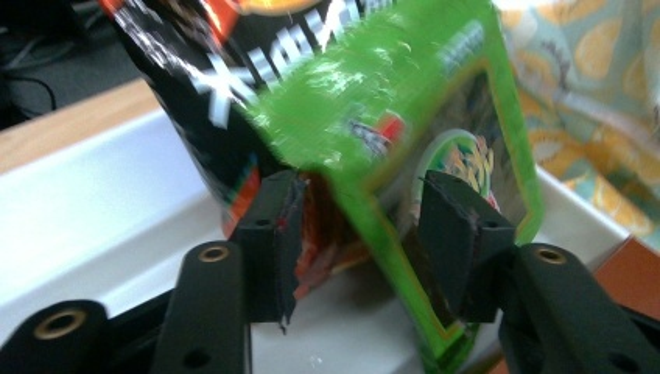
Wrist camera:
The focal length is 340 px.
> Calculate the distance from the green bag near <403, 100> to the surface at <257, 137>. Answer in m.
0.053
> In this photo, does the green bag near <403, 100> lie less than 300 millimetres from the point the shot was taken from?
yes
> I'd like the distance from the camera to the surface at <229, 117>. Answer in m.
0.111
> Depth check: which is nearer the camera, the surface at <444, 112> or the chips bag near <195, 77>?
chips bag near <195, 77>
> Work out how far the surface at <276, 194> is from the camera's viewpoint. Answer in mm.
87
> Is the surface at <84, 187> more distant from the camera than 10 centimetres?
yes
